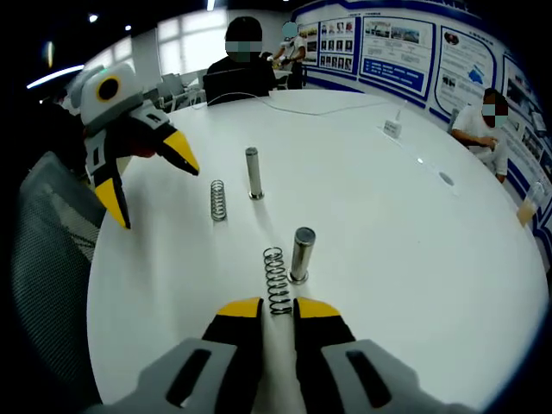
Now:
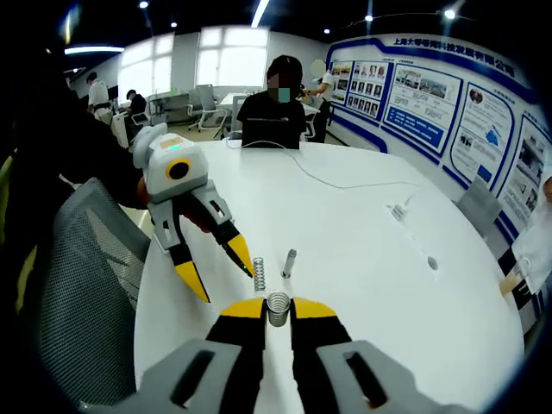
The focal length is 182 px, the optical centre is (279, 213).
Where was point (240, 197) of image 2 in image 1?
[202, 139]
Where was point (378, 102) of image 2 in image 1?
[351, 56]
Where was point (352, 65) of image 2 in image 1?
[318, 26]
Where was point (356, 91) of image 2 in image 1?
[327, 50]
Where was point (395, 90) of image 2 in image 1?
[366, 42]
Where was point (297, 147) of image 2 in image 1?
[267, 95]
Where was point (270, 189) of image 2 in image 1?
[236, 126]
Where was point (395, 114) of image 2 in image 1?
[371, 65]
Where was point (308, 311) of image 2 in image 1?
on the gripper
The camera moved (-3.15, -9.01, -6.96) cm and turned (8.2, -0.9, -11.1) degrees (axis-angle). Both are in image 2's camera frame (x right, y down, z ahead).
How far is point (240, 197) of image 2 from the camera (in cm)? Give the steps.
Same point in image 1: (202, 139)
Lens distortion: too large to triangulate
Depth ≈ 40.9 cm
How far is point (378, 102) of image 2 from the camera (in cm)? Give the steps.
Same point in image 1: (351, 56)
Lens distortion: too large to triangulate
Depth ≈ 222.0 cm
